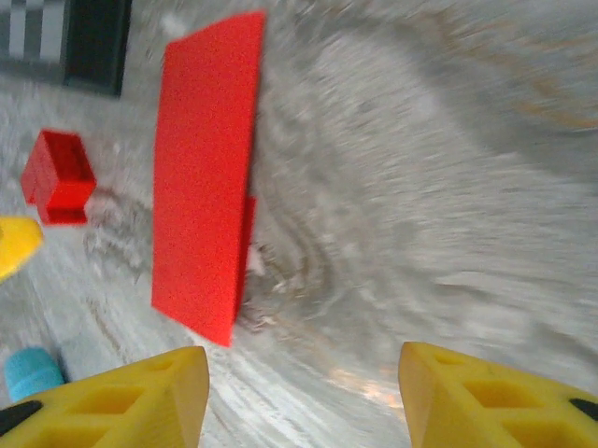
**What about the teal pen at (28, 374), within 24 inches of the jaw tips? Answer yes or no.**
Yes.

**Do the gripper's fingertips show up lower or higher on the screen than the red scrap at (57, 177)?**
Lower.

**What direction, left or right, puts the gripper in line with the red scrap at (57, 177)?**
Left.

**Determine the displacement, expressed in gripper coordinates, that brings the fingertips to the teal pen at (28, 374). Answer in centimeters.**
Left by 27.6 centimeters, then down by 22.2 centimeters, then forward by 19.8 centimeters.

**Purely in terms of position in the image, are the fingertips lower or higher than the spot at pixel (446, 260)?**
Lower.

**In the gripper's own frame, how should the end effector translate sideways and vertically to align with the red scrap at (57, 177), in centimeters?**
Left by 21.0 centimeters, then down by 2.5 centimeters.

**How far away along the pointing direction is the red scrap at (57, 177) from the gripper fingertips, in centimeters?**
23.1 centimeters.

